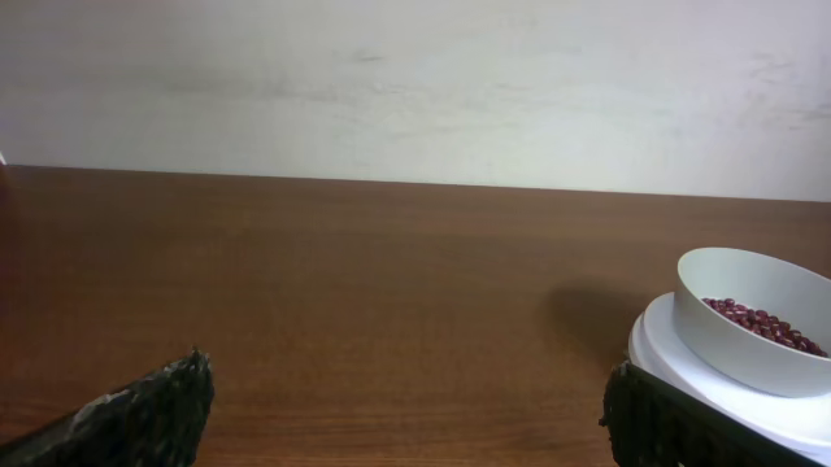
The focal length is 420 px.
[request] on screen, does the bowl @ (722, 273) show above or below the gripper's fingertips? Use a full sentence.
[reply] The bowl @ (722, 273) appears above the gripper's fingertips in the picture.
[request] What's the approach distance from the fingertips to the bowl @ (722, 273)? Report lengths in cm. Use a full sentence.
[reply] Counting only the direction the gripper points, the bowl is ahead of the jaw tips by 21.1 cm.
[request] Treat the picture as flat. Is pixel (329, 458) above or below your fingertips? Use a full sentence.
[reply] Pixel (329, 458) appears below the fingertips in the picture.
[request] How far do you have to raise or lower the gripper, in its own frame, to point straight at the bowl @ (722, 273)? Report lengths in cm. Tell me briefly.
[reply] The gripper should go 9.9 cm down.
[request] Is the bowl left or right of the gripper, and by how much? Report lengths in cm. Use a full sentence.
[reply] Compared with the fingertips, the bowl sits off to the side by 24.1 cm right.
